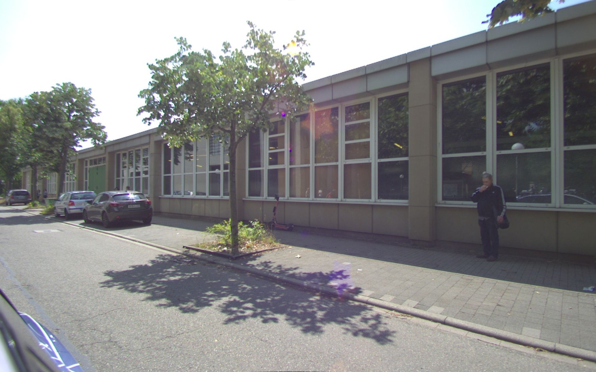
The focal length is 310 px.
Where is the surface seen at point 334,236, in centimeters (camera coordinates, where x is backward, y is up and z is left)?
(-990, -159, -131)

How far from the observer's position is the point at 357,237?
9312 mm

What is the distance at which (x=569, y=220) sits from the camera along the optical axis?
6.11m

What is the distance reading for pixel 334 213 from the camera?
9845mm

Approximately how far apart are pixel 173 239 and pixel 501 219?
8974 mm

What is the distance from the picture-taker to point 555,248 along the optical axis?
6.26m

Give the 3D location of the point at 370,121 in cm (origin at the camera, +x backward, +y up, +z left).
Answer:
(-922, 185, -230)

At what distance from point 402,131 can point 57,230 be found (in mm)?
14289

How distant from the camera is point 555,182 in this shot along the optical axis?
21.7 ft

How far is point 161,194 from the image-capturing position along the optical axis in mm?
18032

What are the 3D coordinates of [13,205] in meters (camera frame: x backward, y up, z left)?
(-30.96, -1.95, 27.98)

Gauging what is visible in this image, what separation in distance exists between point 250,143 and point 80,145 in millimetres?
14215

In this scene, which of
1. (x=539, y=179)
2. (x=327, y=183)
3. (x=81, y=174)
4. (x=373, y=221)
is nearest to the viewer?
(x=539, y=179)

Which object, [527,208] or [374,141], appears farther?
[374,141]

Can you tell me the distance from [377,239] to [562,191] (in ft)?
13.9

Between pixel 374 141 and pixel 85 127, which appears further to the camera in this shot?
pixel 85 127

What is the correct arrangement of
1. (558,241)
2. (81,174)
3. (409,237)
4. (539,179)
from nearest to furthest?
(558,241), (539,179), (409,237), (81,174)

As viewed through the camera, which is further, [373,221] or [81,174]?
[81,174]

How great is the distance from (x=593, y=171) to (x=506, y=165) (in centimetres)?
175

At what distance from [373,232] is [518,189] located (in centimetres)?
359

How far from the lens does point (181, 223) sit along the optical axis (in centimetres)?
1472

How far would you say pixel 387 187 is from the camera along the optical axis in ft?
36.2

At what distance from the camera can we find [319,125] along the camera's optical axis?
10.6 meters
